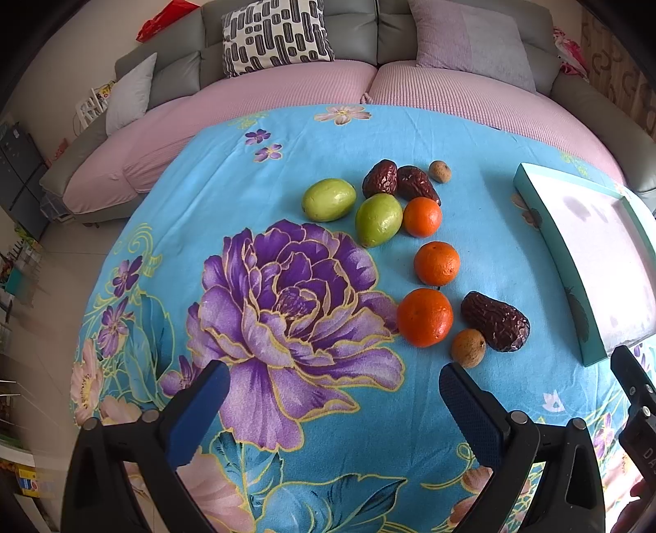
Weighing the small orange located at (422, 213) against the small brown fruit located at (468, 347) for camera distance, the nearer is the small brown fruit.
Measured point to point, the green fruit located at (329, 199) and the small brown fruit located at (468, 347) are 159mm apart.
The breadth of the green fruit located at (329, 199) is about 47mm.
